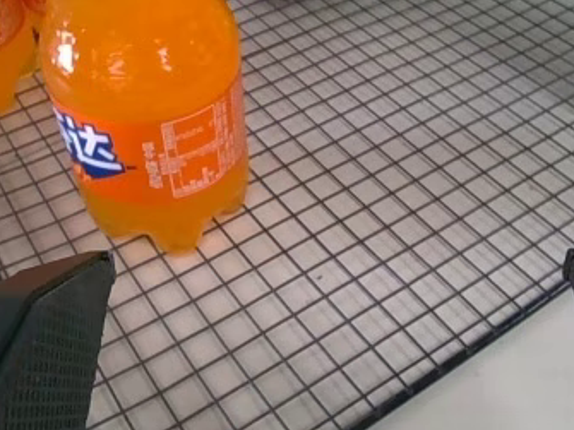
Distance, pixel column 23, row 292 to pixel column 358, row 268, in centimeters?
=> 17.3 cm
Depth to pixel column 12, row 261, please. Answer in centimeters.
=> 24.8 cm
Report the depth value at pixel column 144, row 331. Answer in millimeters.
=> 228 mm
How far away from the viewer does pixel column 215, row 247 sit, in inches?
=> 9.8 in
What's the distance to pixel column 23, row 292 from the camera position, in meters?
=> 0.080 m
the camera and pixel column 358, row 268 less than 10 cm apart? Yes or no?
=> No
